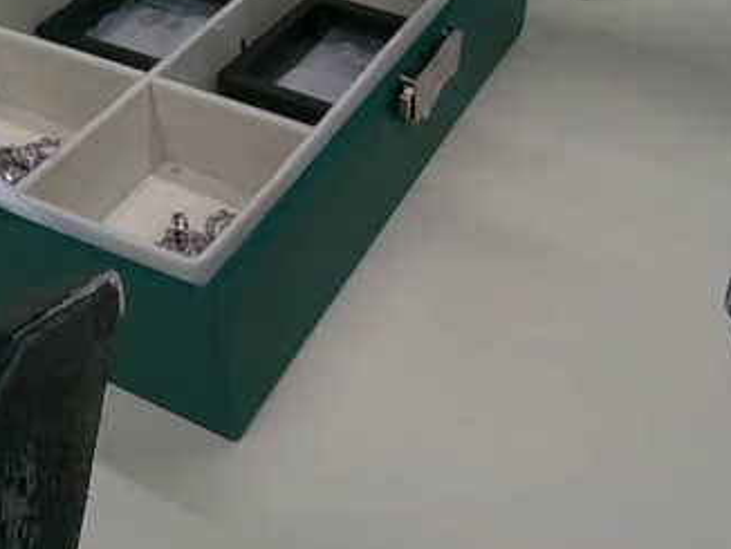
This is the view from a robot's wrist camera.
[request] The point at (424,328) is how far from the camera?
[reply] Estimated at 260 millimetres.
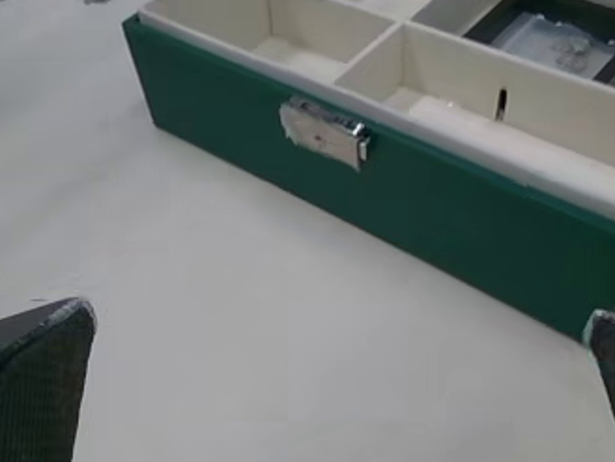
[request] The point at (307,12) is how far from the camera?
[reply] Estimated at 354 millimetres.
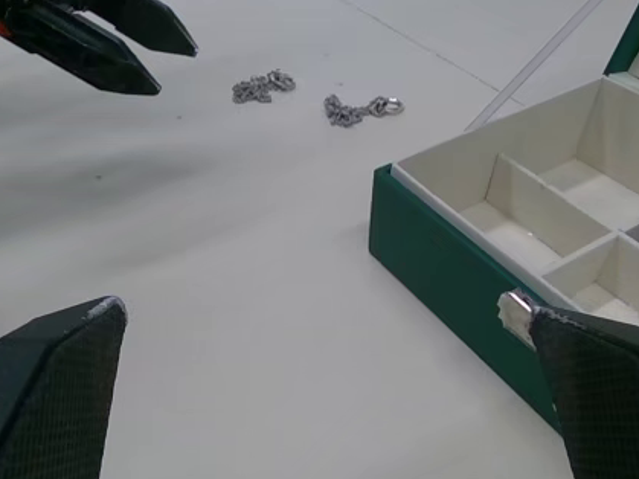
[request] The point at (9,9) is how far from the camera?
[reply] Estimated at 289 millimetres.
